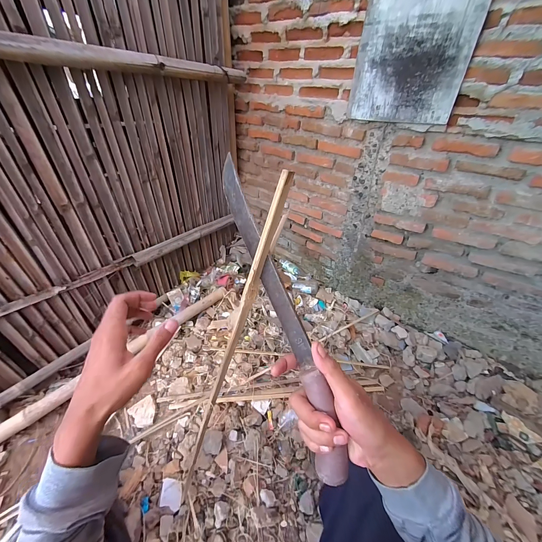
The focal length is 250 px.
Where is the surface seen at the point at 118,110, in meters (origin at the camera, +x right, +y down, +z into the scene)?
(-0.592, -0.620, 0.973)

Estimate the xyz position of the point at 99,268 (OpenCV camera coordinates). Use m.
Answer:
(-0.767, -0.012, 1.126)

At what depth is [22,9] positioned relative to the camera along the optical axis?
715 millimetres

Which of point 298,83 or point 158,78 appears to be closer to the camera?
point 158,78

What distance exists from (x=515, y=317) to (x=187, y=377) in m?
1.51

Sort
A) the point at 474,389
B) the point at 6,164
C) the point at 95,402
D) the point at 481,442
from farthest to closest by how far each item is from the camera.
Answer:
1. the point at 474,389
2. the point at 481,442
3. the point at 6,164
4. the point at 95,402

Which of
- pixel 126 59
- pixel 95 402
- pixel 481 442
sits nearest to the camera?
pixel 95 402

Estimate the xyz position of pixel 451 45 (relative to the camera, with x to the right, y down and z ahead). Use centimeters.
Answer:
(59.1, -73.8, 82.2)

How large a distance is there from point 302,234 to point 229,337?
75.0cm

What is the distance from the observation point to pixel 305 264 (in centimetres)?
165.4

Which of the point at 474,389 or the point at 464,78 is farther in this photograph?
the point at 474,389

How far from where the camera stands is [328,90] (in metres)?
1.13

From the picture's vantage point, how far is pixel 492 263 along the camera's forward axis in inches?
42.95

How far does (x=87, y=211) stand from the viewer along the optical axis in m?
1.01

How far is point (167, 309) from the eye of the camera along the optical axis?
1442 millimetres

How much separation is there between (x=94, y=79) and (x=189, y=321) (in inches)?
42.44

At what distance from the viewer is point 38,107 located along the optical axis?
0.81m

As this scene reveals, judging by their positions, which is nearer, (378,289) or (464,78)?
(464,78)

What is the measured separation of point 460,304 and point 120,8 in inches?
72.80

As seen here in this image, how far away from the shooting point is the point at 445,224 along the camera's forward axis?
1.10m

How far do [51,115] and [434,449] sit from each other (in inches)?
71.35

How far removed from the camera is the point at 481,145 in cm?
91.9

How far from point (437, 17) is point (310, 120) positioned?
0.54 meters
